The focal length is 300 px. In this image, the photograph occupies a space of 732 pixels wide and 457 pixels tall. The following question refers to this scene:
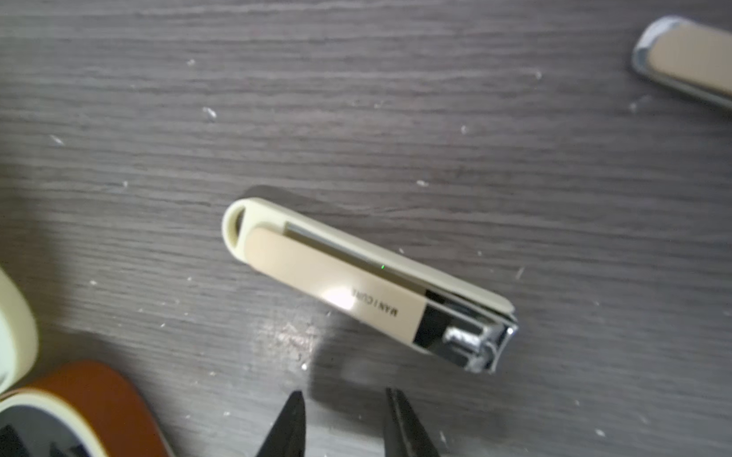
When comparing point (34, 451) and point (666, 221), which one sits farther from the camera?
point (34, 451)

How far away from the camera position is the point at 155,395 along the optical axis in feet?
0.367

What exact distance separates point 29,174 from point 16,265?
0.117ft

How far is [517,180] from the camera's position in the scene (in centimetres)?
8.2

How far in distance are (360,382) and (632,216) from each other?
0.089 m

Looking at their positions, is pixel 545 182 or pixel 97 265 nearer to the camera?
pixel 545 182

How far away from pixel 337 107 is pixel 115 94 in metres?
0.074

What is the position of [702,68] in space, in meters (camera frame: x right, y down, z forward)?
(0.078, -0.035, 0.073)

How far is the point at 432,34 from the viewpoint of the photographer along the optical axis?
8.0 centimetres

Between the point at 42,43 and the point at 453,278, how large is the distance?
0.492 ft

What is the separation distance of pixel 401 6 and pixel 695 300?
105mm

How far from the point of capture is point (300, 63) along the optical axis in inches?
3.35

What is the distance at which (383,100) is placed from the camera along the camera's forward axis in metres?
0.084

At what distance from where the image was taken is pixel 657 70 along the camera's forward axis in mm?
74

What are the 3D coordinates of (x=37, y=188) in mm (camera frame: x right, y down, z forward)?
(-119, -14, 104)

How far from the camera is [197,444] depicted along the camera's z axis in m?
0.113

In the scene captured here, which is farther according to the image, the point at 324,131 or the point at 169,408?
the point at 169,408

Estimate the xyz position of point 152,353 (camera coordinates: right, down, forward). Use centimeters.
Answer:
(-8.0, 4.4, 10.9)

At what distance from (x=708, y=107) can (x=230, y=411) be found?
163mm

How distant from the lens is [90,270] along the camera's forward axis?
0.350ft

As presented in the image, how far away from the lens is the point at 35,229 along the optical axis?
4.22 inches
